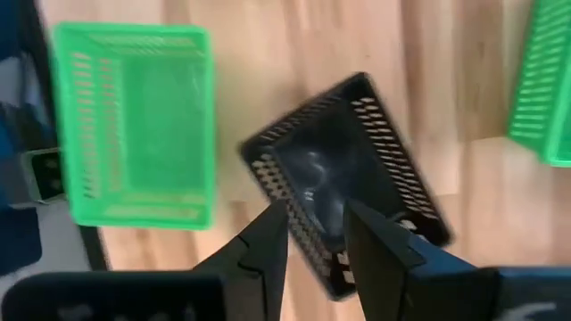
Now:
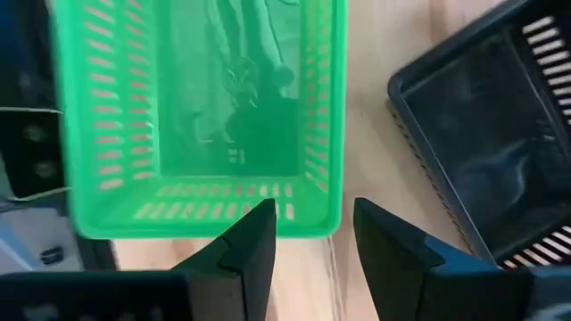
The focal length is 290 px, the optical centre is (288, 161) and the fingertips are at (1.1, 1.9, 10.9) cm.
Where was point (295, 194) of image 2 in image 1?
[201, 203]
